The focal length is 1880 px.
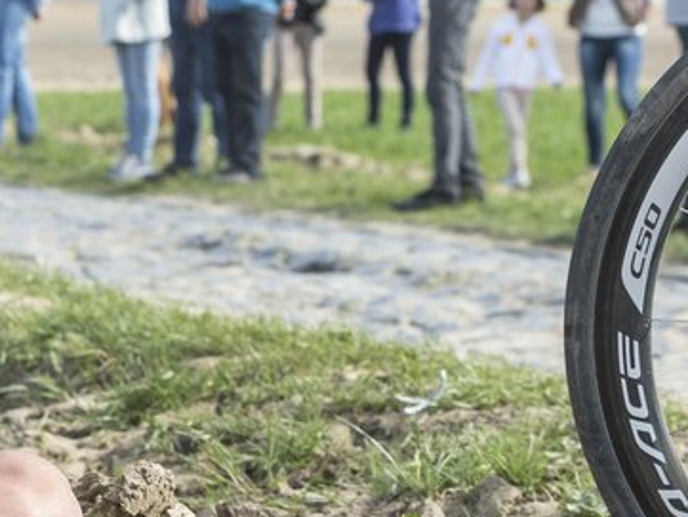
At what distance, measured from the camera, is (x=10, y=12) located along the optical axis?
50.0ft

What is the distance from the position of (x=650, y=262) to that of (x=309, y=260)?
6.39 meters

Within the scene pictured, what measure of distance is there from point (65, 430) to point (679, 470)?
2647 millimetres

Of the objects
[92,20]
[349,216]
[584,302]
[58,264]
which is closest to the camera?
[584,302]

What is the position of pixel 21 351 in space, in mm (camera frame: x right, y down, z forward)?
(-1103, 321, 6396)

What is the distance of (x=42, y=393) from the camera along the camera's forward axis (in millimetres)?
6032

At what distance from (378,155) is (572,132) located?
11.9 ft

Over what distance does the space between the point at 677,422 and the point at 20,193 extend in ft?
27.9

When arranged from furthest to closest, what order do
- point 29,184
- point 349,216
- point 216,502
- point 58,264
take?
1. point 29,184
2. point 349,216
3. point 58,264
4. point 216,502

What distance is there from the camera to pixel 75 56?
4555 centimetres

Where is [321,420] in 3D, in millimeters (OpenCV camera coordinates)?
(-68, 469, 5494)

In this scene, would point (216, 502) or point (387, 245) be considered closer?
point (216, 502)

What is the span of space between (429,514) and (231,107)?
30.0ft

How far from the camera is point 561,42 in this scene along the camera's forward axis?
54632mm

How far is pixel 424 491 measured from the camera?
16.0 ft

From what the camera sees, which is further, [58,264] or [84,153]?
[84,153]

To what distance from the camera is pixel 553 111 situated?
2372 cm

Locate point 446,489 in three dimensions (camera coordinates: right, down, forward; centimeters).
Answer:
(26, 59, 491)

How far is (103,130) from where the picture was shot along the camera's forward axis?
19.5 meters

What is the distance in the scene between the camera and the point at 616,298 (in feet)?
11.2

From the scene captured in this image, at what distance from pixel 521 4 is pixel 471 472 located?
10.2 meters

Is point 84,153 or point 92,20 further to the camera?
point 92,20

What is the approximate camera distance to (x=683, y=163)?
340 centimetres
